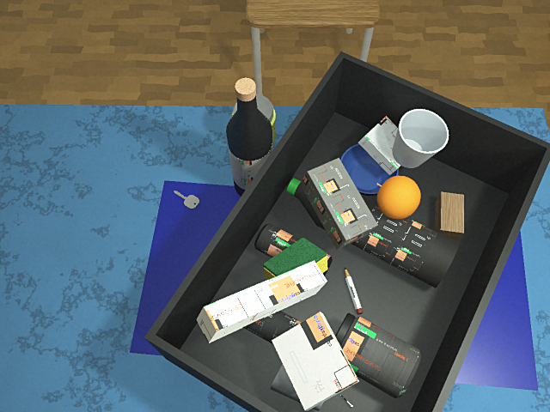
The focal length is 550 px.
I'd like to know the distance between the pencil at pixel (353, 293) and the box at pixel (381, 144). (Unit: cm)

27.6

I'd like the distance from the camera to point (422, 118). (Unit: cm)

96.8

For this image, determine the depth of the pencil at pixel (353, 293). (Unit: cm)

95.8

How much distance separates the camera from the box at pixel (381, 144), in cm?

100.6

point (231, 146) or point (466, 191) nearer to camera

point (231, 146)

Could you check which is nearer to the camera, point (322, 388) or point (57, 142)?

point (322, 388)

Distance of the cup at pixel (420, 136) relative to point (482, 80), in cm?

142.6

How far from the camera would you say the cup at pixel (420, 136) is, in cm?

100.1

